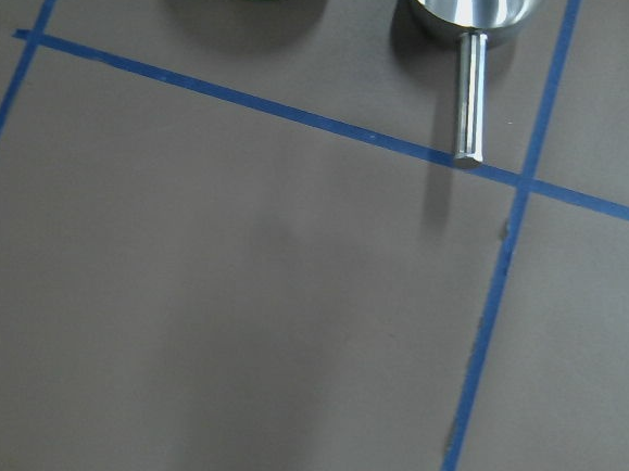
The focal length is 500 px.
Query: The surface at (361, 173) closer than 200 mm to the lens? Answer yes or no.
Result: No.
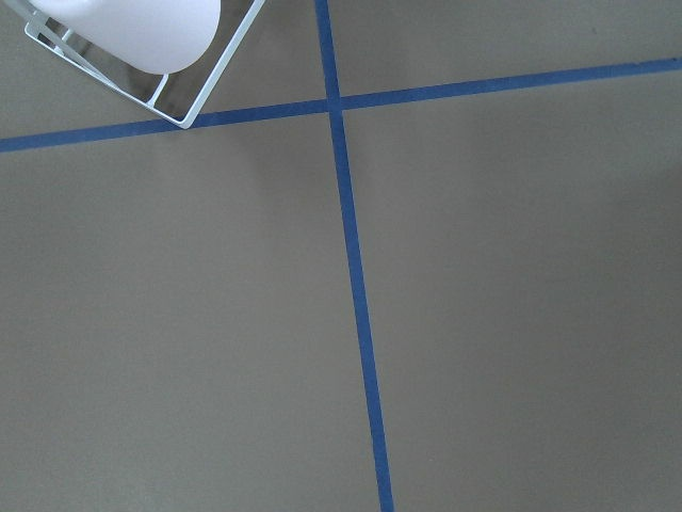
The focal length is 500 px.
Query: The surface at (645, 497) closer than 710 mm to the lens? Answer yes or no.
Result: Yes.
